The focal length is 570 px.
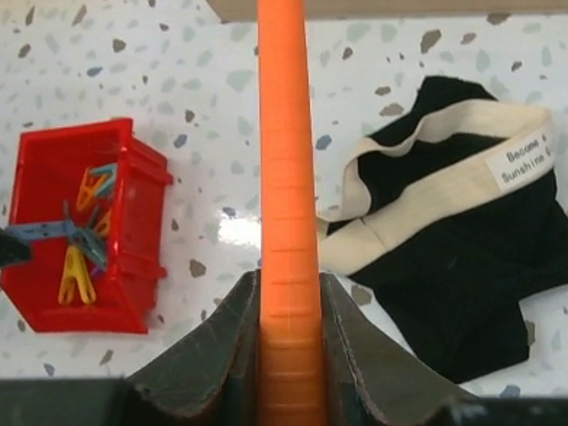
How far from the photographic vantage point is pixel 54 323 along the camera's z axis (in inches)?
20.24

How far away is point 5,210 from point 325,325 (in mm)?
592

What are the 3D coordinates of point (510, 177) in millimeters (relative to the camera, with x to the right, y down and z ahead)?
(164, -26, 408)

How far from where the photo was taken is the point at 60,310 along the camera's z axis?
0.508 m

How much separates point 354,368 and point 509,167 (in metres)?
0.359

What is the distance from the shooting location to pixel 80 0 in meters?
0.653

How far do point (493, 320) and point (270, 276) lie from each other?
13.38 inches

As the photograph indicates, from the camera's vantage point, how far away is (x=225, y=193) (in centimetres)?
53.0

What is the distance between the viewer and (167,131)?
0.569 m

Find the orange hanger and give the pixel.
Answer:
[278, 78]

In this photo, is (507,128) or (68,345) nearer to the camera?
(507,128)

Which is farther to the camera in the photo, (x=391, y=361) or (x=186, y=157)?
(x=186, y=157)

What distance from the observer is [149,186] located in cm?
52.2

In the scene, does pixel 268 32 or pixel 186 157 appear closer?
pixel 268 32

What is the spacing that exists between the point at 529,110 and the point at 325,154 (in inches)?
6.72

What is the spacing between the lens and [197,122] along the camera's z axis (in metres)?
0.559

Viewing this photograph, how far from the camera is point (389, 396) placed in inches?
2.96

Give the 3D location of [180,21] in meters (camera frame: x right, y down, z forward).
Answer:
(-0.108, -0.200, 0.597)
